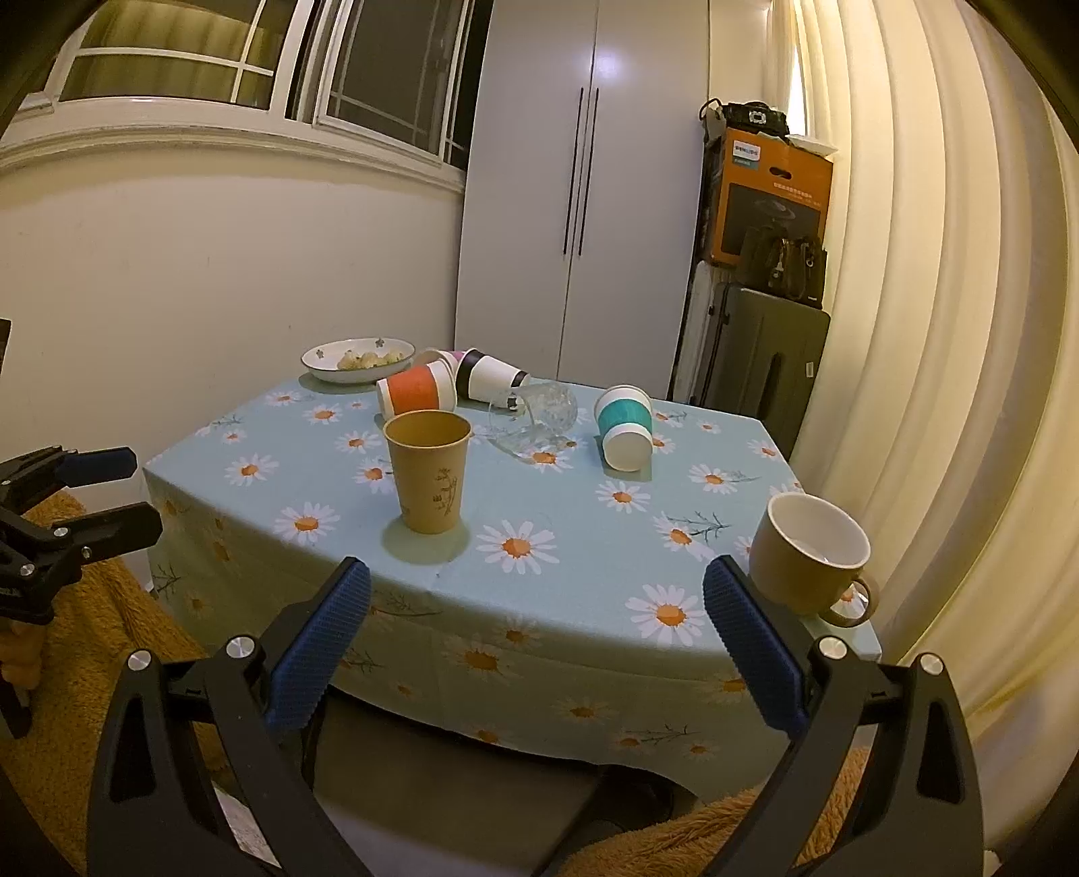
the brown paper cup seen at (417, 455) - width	0.056 meters
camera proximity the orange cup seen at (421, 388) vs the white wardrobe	the orange cup
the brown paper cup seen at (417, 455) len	0.102 meters
